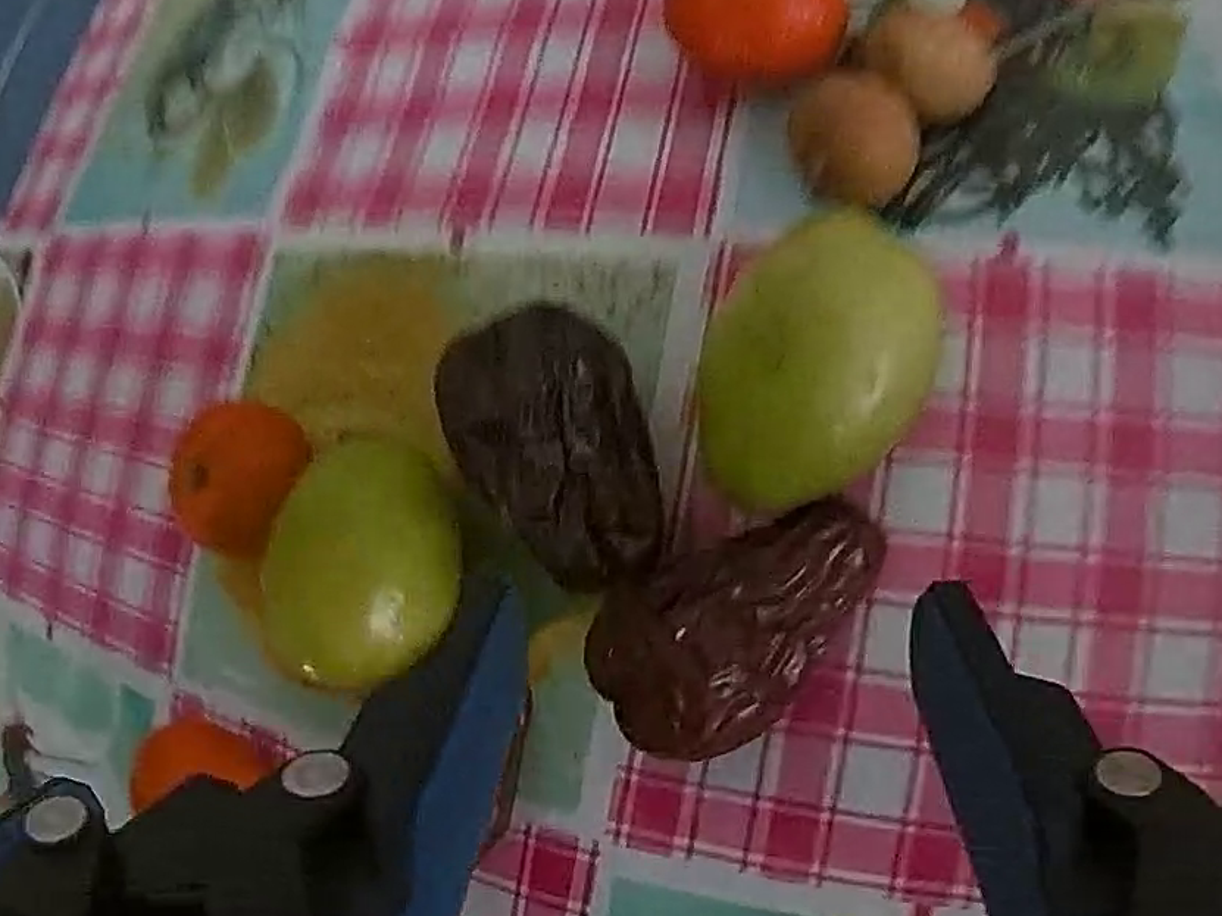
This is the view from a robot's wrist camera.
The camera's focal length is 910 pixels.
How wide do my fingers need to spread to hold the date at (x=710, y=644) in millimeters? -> 30
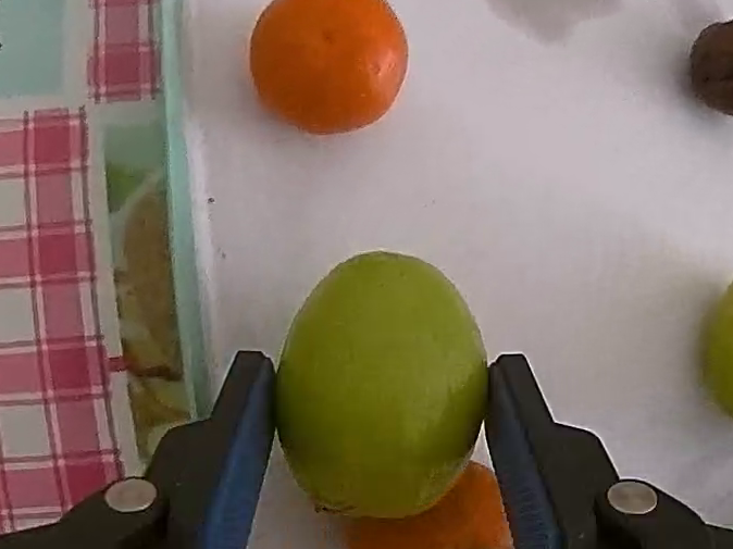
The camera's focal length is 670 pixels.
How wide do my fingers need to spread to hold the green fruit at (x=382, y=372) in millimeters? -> 35
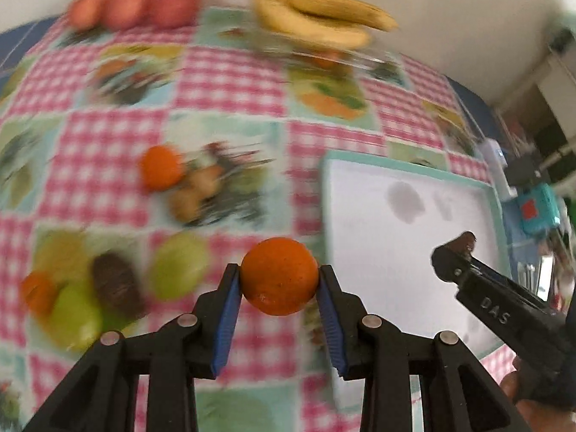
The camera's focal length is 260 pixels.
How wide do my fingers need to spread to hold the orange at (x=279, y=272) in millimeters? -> 33
